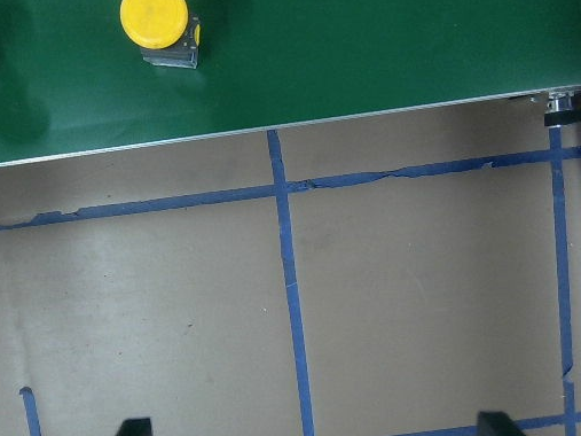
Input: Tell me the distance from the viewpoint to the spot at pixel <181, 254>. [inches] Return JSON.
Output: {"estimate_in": 18.1}
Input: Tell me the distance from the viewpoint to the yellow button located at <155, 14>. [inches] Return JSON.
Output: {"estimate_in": 12.8}
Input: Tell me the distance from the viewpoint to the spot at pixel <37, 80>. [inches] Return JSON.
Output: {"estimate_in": 14.5}
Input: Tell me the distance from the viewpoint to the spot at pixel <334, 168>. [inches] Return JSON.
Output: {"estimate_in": 18.0}
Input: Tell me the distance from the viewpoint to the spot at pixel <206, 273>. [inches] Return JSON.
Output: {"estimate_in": 18.2}
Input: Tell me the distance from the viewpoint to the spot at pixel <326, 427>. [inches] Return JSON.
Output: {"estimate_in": 18.9}
